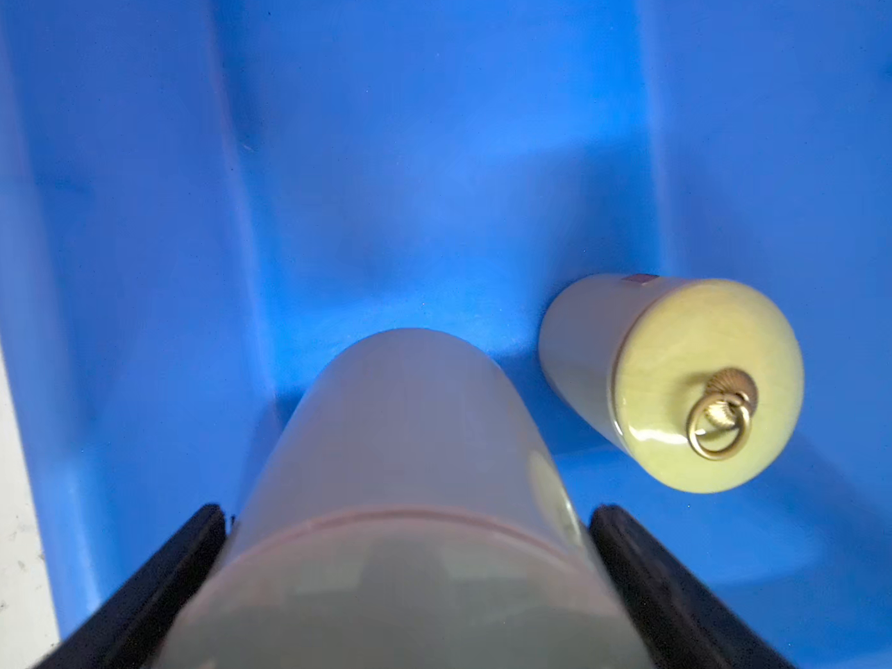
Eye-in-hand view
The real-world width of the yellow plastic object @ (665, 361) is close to 3.0 inches.
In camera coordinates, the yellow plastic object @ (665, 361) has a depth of 6.4 inches.
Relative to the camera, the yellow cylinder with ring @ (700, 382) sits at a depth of 6.3 inches.
